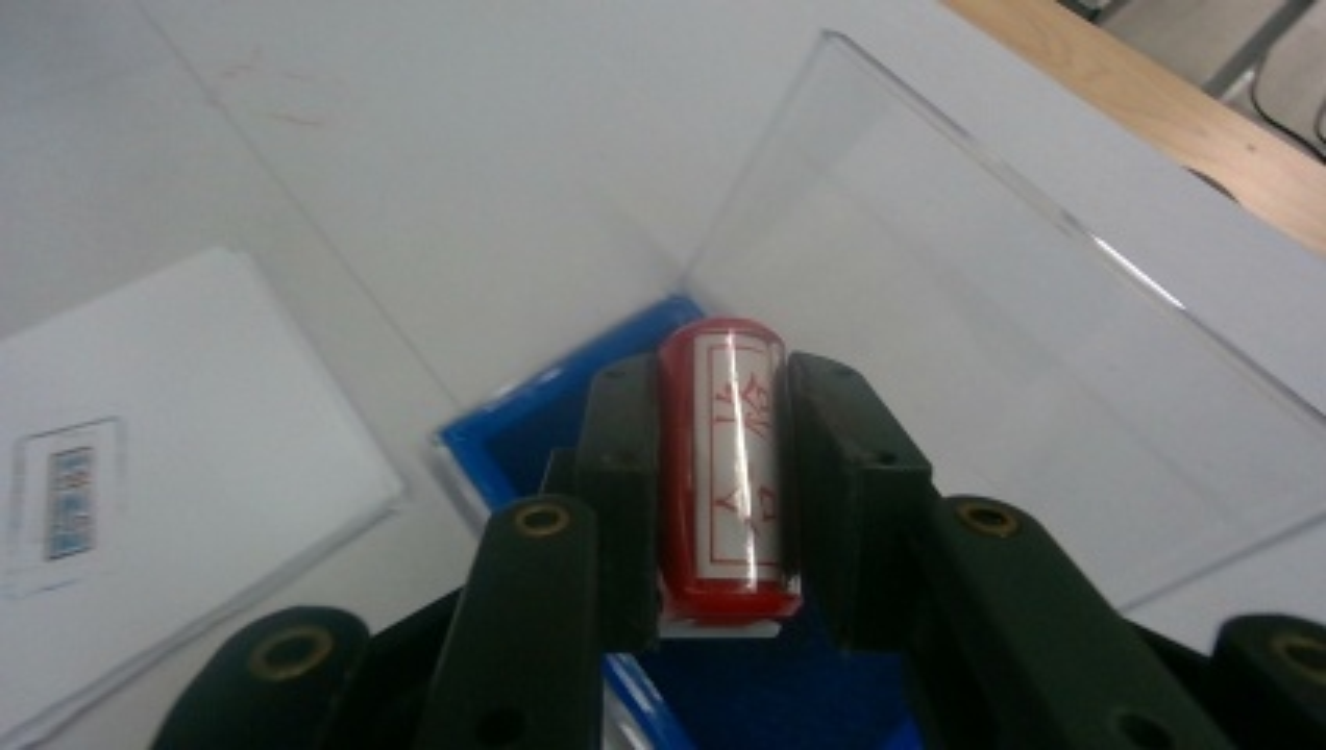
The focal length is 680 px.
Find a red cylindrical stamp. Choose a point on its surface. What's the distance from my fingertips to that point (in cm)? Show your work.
Where the fingertips would meet: at (715, 426), depth: about 11.2 cm
Red cylindrical stamp: at (730, 585), depth: about 8.9 cm
Ahead = object depth - fingertip depth = 8.9 - 11.2 = -2.3 cm
Right of the fingertips: about 0.0 cm
Down from the fingertips: about 1.9 cm
Total distance = sqrt(ahead^2 + right^2 + down^2) = sqrt((-2.3)^2 + 0.0^2 + 1.9^2) = 3.0 cm
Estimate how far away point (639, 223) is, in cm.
23.9
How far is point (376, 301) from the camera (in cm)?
21.2
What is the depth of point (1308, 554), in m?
0.203
